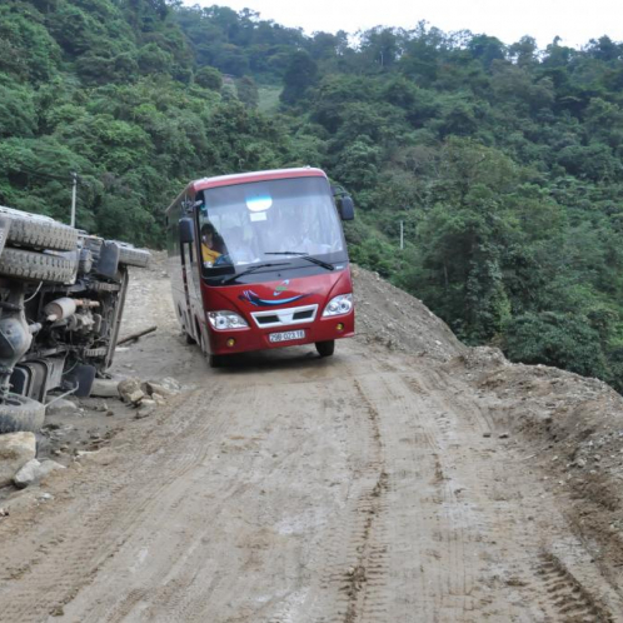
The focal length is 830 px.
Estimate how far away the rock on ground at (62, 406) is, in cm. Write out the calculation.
Edges: (47, 407), (77, 405)
Actual span ≈ 33.7 cm
Span in the image = sqrt((77 - 47)^2 + (407 - 405)^2) = 30 px
Distance = focal length * actual span / span in the image = 830 * 33.7 / 30 = 932.4 cm
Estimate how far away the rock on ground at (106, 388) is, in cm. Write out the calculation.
Edges: (90, 392), (119, 393)
Actual span ≈ 35.4 cm
Span in the image = sqrt((119 - 90)^2 + (393 - 392)^2) = 29 px
Distance = focal length * actual span / span in the image = 830 * 35.4 / 29 = 1013.2 cm
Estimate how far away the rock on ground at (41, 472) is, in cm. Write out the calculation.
Edges: (14, 485), (59, 462)
Actual span ≈ 37.3 cm
Span in the image = sqrt((59 - 14)^2 + (485 - 462)^2) = 51 px
Distance = focal length * actual span / span in the image = 830 * 37.3 / 51 = 607.0 cm
